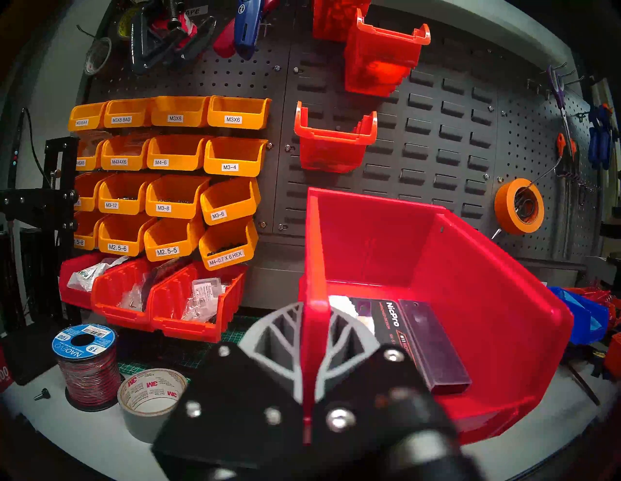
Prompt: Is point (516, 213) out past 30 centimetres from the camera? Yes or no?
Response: Yes

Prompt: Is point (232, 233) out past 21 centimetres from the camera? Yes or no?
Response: Yes

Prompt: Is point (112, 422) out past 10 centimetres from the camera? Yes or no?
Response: Yes

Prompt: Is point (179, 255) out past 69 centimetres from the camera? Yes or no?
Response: No

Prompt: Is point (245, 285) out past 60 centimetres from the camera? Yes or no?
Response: No

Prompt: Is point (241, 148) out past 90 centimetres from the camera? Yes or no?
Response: No

